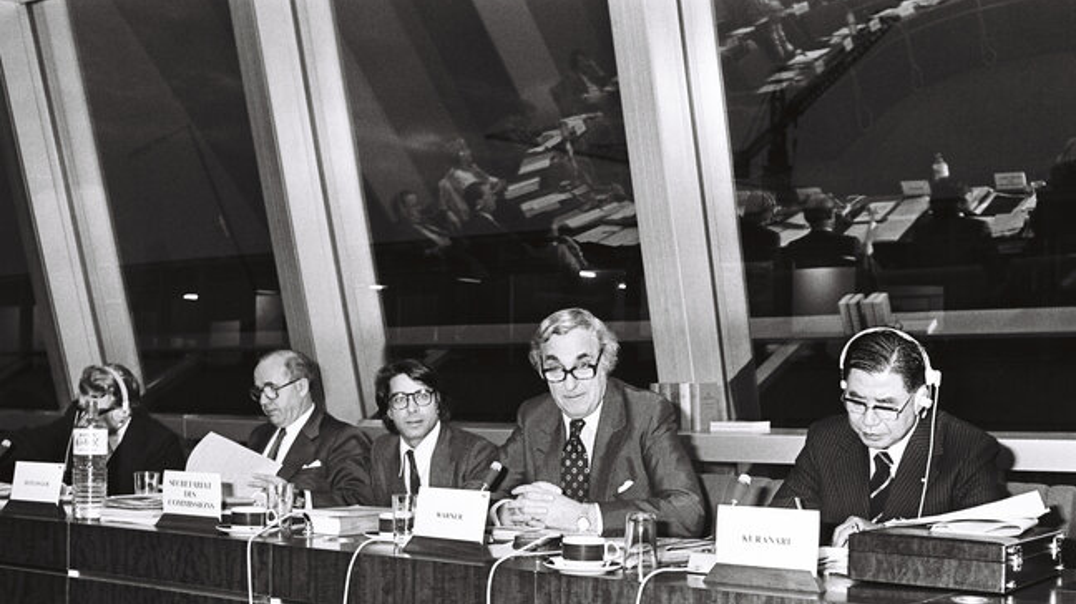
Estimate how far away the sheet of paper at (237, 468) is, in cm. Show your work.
Opposite edges: (192, 448), (265, 485)
True size ≈ 21.4 cm
Size in pixels = √((265 - 192)² + (485 - 448)²) = 82 px
Focal length ≈ 1280 px
Depth = focal length · true size / size in pixels = 1280 · 21.4 / 82 = 334.0 cm
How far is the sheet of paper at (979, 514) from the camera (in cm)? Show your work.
Opposite edges: (881, 526), (1040, 492)
True size ≈ 28.6 cm
Size in pixels = √((1040 - 881)² + (526 - 492)²) = 163 px
Depth = focal length · true size / size in pixels = 1280 · 28.6 / 163 = 224.6 cm
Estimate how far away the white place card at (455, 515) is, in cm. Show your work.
Opposite edges: (414, 515), (488, 515)
True size ≈ 14.7 cm
Size in pixels = 488 - 414 = 74 px
Depth = focal length · true size / size in pixels = 1280 · 14.7 / 74 = 254.3 cm
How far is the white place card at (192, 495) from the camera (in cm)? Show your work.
Opposite edges: (161, 495), (222, 495)
True size ≈ 14.1 cm
Size in pixels = 222 - 161 = 61 px
Depth = focal length · true size / size in pixels = 1280 · 14.1 / 61 = 295.9 cm
